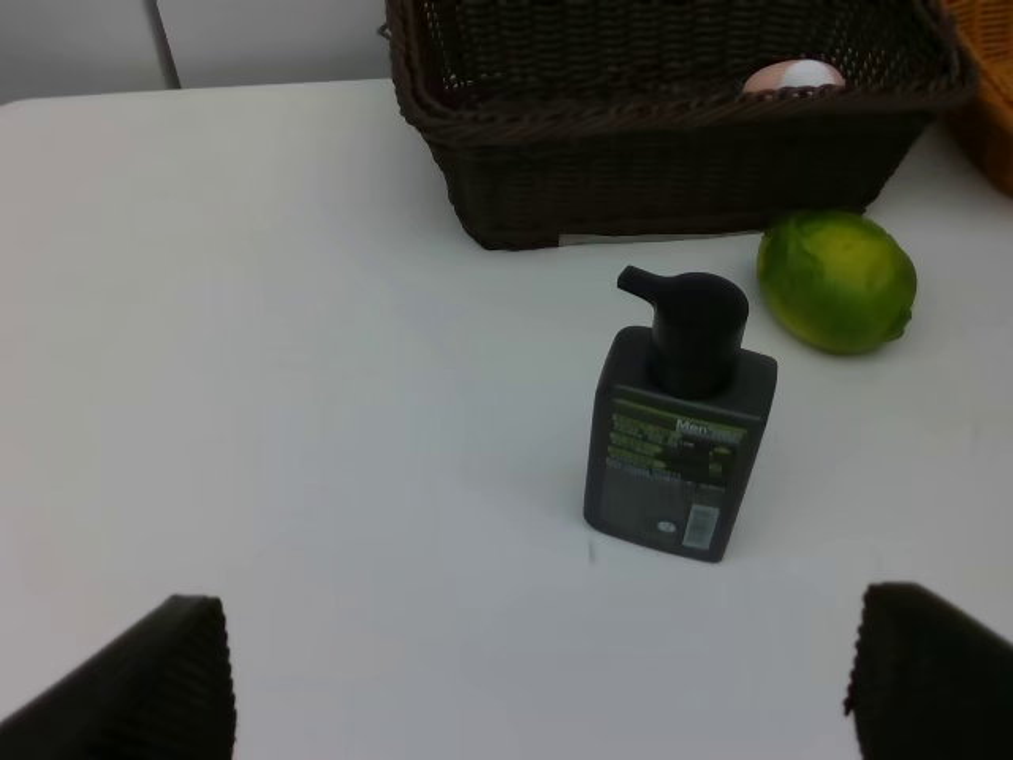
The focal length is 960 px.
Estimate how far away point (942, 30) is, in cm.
50.8
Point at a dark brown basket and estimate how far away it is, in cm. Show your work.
Position in the image: (572, 117)
Edge pixels: (412, 124), (926, 124)
Size in pixels = 926 − 412 = 514 px
True size ≈ 25.9 cm
Depth = focal length × true size / size in pixels = 960 × 25.9 / 514 = 48.4 cm
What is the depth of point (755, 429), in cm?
34.5
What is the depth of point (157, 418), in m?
0.460
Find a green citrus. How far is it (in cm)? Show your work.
Position in the image: (839, 281)
Edge pixels: (837, 212), (837, 352)
Size in pixels = 352 − 212 = 140 px
True size ≈ 6.9 cm
Depth = focal length × true size / size in pixels = 960 × 6.9 / 140 = 47.3 cm
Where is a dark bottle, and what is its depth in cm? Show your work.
Position in the image: (684, 399)
Edge pixels: (597, 396), (764, 429)
Size in pixels = √((764 − 597)² + (429 − 396)²) = 170 px
True size ≈ 6.1 cm
Depth = focal length × true size / size in pixels = 960 × 6.1 / 170 = 34.4 cm
